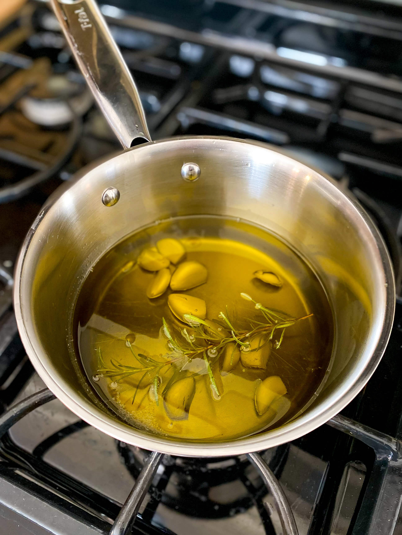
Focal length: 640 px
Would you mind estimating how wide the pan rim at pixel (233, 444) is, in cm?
17cm

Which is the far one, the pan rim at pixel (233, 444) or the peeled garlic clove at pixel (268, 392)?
the peeled garlic clove

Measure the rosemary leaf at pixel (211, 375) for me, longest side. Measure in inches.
1in

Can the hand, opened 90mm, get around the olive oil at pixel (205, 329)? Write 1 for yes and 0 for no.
0

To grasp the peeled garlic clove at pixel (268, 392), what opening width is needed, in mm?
15mm

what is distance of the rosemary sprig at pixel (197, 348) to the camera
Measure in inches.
16in

